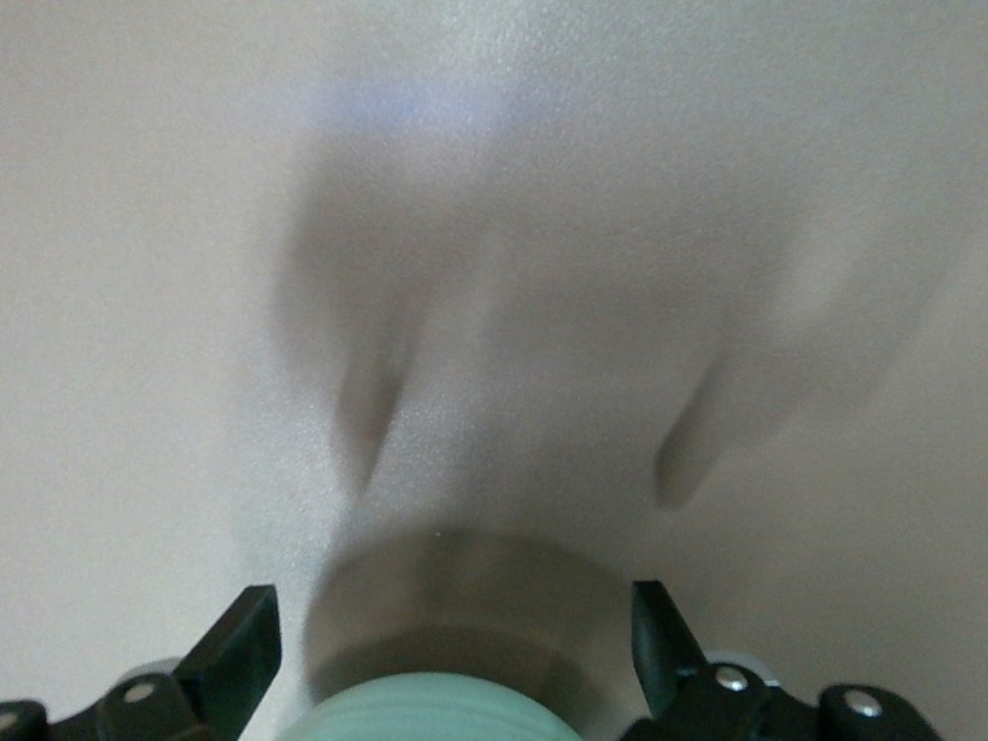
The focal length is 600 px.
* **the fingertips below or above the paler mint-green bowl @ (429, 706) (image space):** Above.
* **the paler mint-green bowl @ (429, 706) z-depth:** 16.4 cm.
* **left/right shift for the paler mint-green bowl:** 0.8 cm left.
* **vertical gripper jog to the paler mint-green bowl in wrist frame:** 3.3 cm down.
